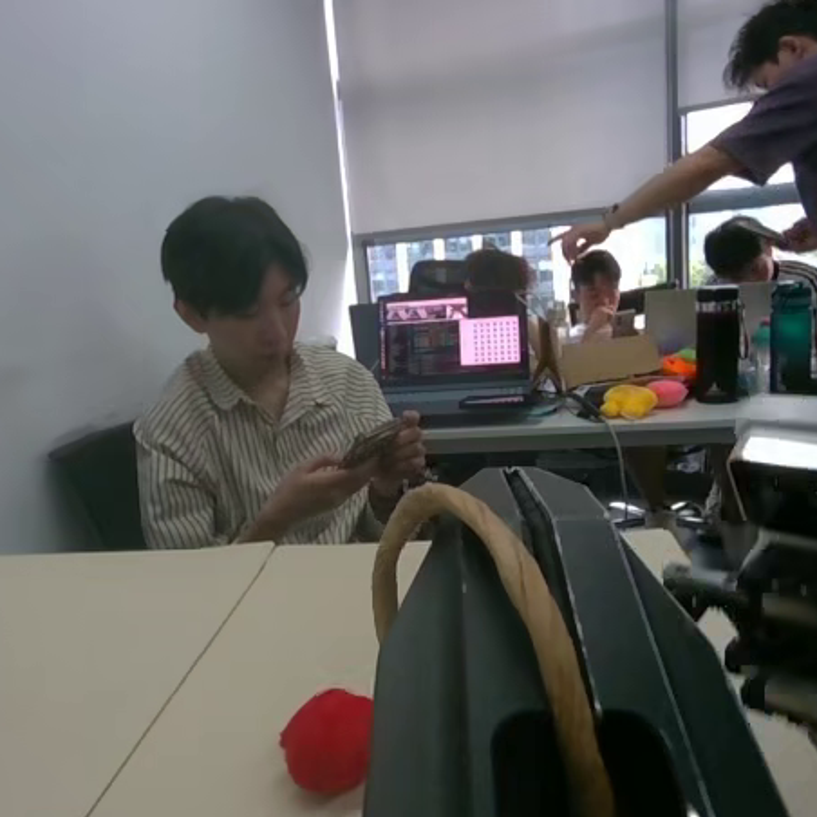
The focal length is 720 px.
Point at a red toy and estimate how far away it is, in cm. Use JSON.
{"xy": [326, 740], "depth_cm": 41.1}
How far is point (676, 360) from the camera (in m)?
1.47
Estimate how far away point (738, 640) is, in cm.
27.4
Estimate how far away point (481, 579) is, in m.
0.07
